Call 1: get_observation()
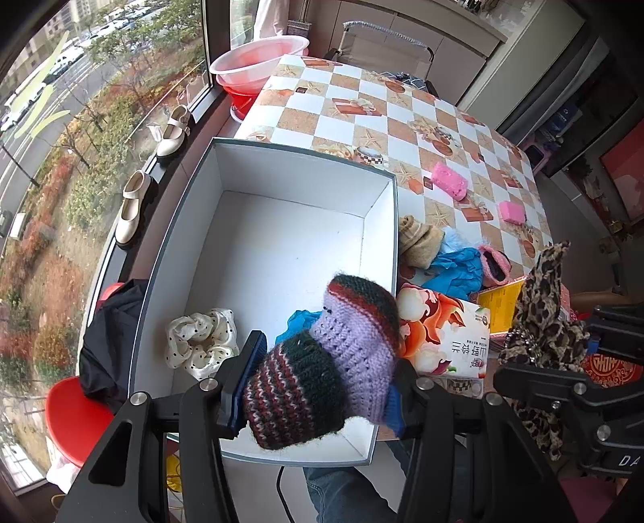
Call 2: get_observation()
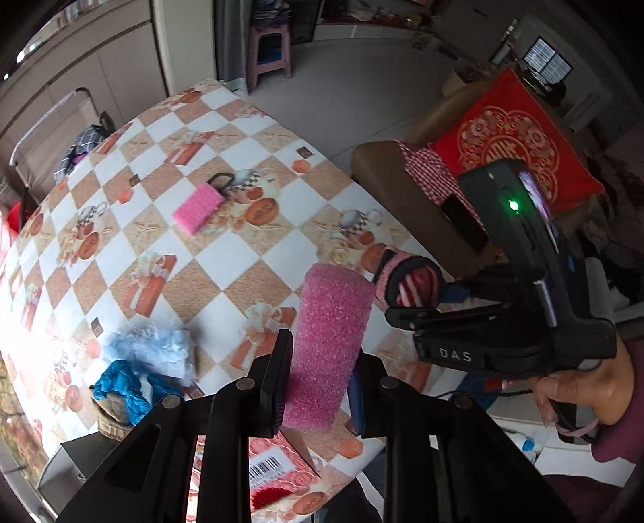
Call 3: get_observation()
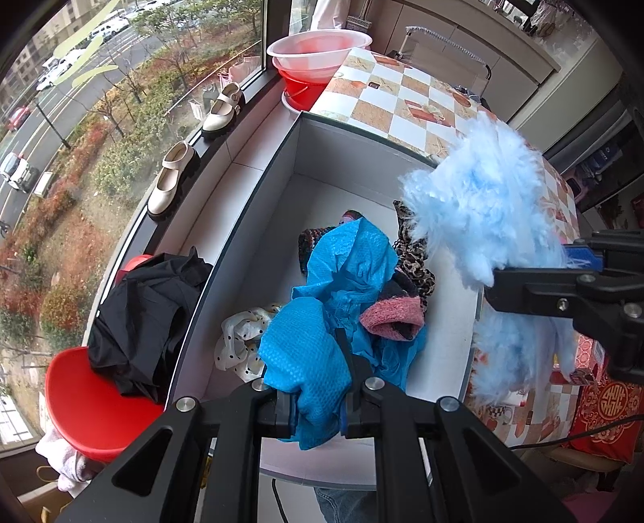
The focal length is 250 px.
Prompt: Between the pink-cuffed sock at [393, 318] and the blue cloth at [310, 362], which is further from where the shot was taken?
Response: The pink-cuffed sock

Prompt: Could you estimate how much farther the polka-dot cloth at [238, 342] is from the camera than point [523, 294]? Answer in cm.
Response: Approximately 10.6 cm

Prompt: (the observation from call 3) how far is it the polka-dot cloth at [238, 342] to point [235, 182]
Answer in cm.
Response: Approximately 85.3 cm

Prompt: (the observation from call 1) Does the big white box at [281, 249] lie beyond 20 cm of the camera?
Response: Yes

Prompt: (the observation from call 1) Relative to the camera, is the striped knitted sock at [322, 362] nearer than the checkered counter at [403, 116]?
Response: Yes

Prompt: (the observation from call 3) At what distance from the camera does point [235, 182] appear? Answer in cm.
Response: Approximately 87.8 cm

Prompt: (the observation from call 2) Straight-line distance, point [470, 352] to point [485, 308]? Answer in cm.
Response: Approximately 3.7 cm

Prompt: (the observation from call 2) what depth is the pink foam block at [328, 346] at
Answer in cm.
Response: Approximately 8.4 cm

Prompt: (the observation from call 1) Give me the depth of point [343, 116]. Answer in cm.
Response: Approximately 38.8 cm

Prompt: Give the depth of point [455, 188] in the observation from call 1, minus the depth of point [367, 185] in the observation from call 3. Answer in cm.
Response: 9.4 cm

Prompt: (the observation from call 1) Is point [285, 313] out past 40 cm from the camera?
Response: No

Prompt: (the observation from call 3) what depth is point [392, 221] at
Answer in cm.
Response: Approximately 28.4 cm

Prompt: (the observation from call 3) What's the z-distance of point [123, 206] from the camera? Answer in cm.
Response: Approximately 91.5 cm

